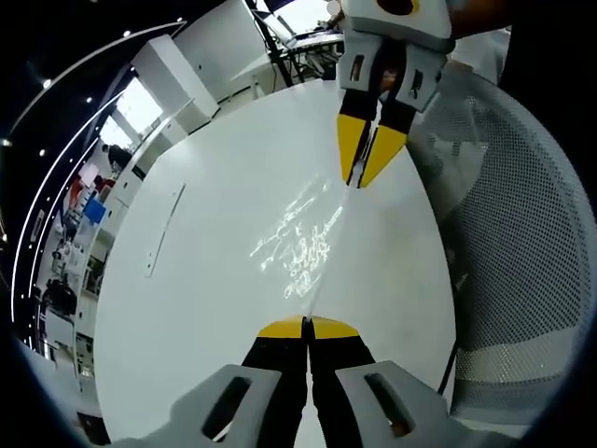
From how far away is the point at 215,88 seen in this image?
11.599 feet

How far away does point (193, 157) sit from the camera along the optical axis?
0.623m

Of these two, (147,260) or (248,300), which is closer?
(248,300)

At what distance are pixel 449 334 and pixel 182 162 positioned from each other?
0.895 m

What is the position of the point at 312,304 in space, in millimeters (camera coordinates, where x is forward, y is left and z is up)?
(222, -11, -96)

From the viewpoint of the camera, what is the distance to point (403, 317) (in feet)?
0.579

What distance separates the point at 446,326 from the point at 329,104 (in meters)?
0.538

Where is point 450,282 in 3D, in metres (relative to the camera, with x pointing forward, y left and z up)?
(0.173, -0.168, -0.066)

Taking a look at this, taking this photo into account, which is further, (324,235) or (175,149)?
(175,149)

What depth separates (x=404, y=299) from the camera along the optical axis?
0.612 feet

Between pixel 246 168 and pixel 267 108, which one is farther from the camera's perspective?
pixel 267 108

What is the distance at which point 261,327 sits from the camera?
227 mm

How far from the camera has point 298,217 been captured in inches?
11.65

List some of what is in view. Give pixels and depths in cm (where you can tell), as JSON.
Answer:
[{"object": "clear plastic zip bag", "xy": [300, 245]}, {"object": "white table", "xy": [205, 308], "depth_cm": 27.1}, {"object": "grey mesh chair", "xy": [522, 233]}, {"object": "thin flat strip", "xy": [165, 229], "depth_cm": 44.3}]

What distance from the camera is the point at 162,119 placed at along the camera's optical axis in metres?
3.494

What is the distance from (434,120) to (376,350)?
31.9 centimetres

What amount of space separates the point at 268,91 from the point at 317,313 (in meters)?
2.733

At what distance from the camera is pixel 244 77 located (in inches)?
66.95
